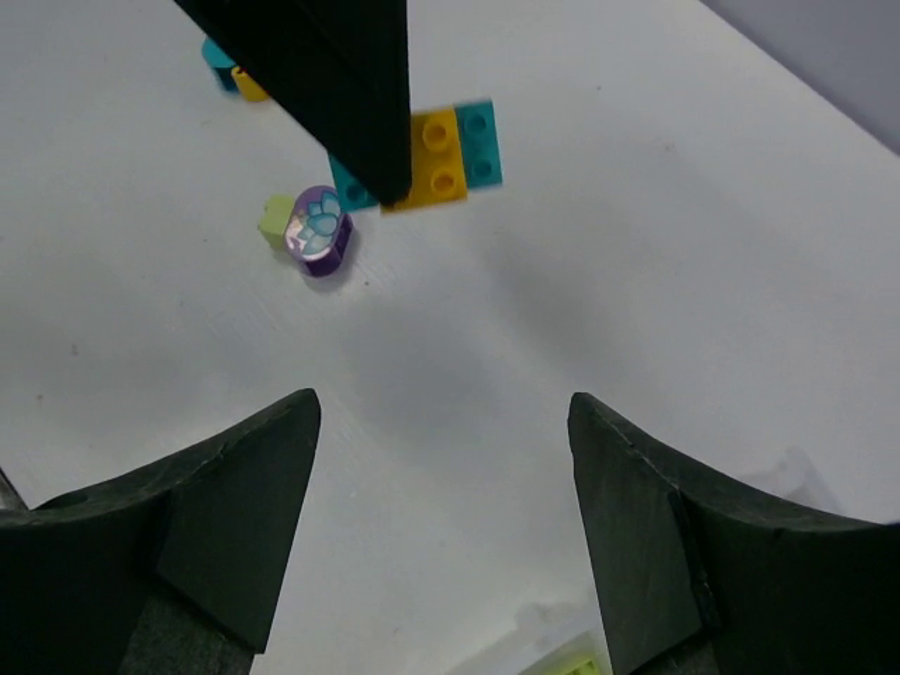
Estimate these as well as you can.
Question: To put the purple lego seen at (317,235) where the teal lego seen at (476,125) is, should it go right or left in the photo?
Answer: Right.

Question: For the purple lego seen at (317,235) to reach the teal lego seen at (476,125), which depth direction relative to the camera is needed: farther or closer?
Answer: Closer.

